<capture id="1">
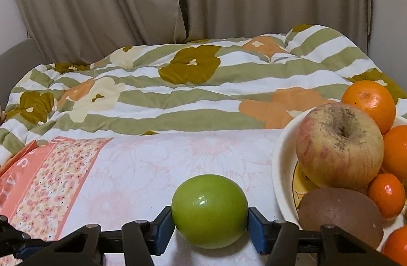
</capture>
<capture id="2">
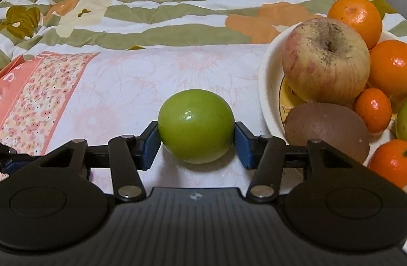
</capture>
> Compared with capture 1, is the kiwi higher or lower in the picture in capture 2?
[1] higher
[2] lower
1
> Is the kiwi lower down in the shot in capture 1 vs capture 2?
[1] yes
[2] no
1
